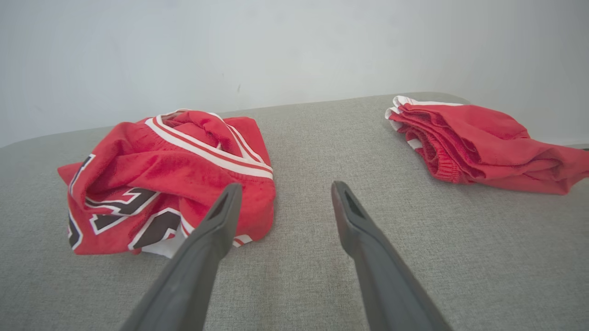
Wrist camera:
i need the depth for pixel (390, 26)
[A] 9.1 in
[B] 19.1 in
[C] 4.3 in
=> [B] 19.1 in
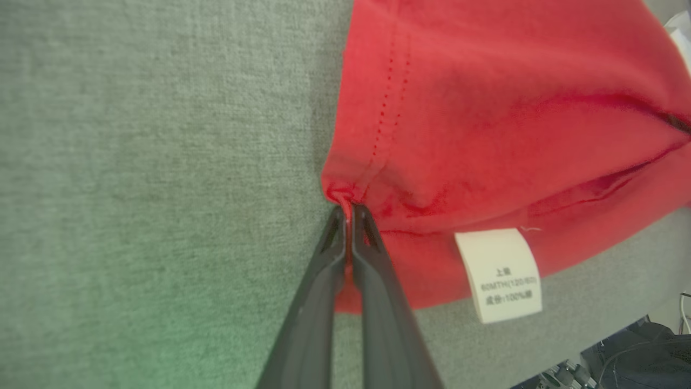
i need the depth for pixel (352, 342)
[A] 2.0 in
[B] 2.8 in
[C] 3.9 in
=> [C] 3.9 in
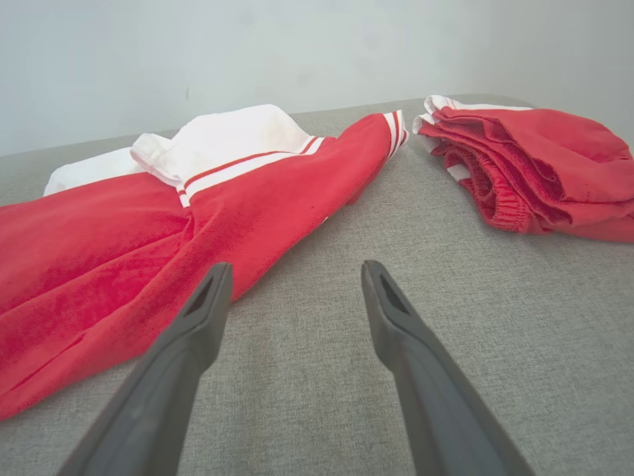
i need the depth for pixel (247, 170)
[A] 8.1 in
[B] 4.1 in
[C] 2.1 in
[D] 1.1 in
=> [A] 8.1 in
